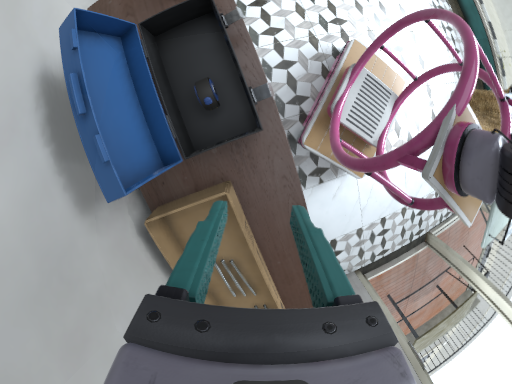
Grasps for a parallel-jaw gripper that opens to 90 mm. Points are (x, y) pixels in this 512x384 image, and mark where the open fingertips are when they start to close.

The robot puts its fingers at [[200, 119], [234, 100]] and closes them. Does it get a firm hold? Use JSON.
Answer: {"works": false, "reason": "misses"}

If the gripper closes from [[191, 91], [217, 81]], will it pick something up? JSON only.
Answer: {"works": true}

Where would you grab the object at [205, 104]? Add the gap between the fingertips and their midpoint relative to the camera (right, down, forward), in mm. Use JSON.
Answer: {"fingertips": [[195, 100], [220, 88]], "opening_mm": 61, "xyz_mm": [-106, -213, 406]}

